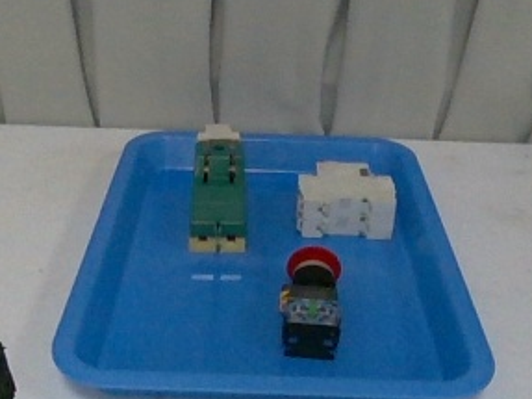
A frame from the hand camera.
### Before I do anything, I need to know how wide the white breaker is. Measure in inches.
3.0 in

### How far is the blue tray at pixel (165, 318) from the white breaker at pixel (347, 197)? Measure in inches.
6.8 in

